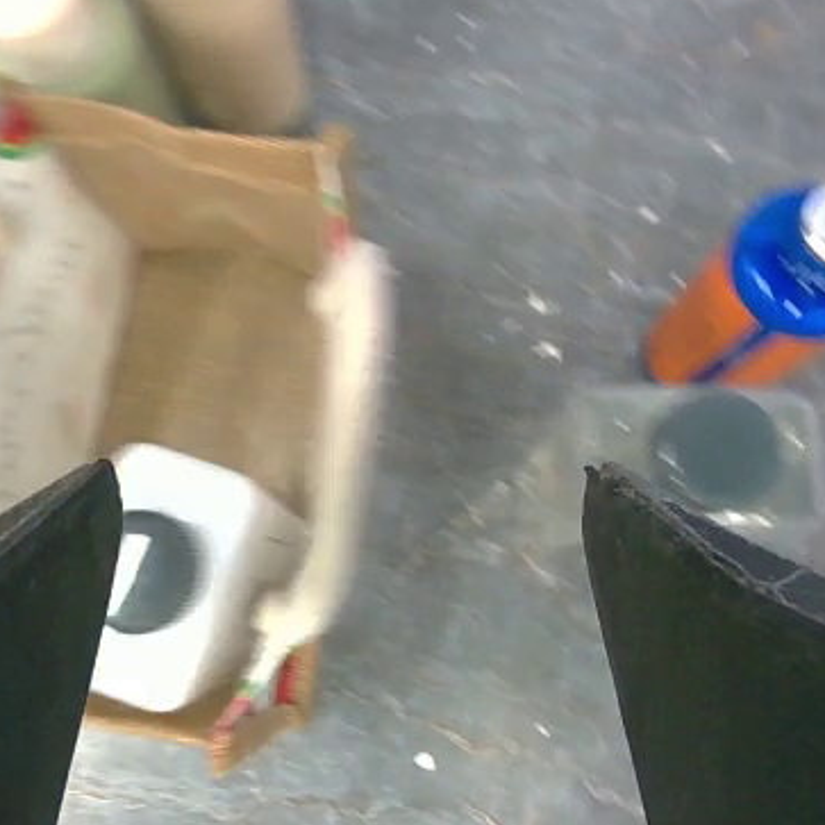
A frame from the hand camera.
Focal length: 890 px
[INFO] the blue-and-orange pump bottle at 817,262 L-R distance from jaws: 15 cm to the right
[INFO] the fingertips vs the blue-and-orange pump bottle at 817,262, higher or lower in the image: lower
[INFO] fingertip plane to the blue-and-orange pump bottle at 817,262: 13 cm
